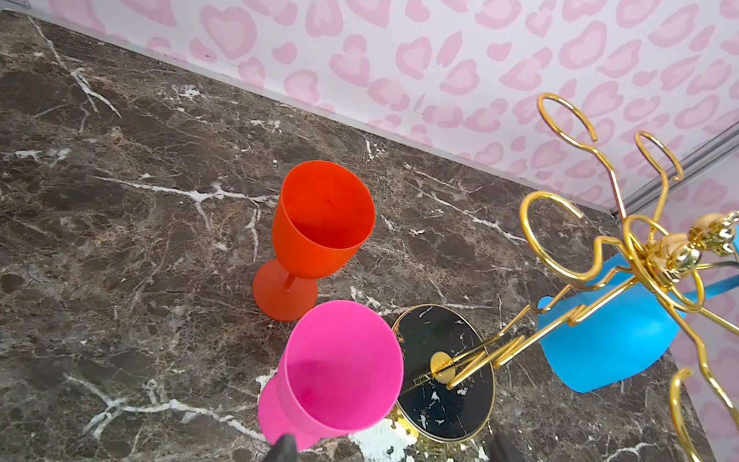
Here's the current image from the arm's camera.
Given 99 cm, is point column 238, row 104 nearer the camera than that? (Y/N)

Y

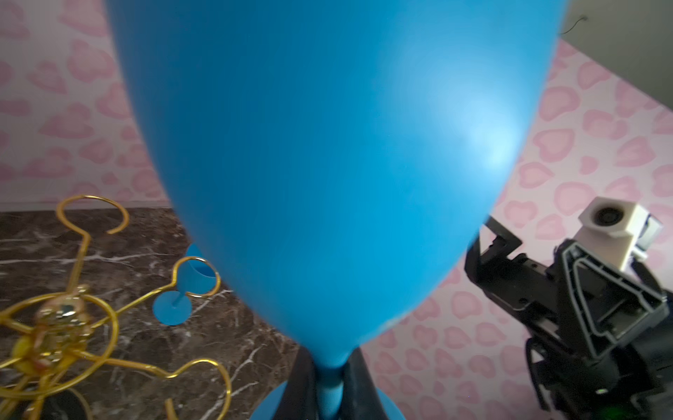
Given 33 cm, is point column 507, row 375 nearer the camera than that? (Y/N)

N

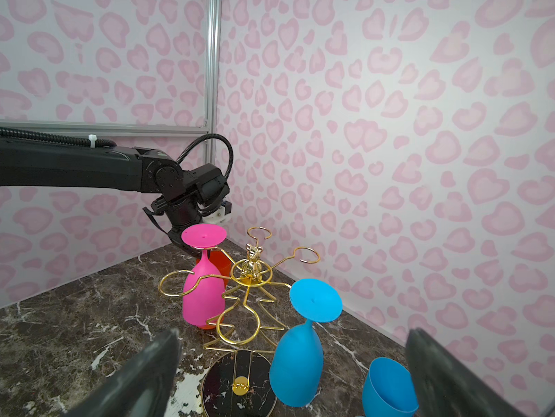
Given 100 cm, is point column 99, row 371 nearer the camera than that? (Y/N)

Y

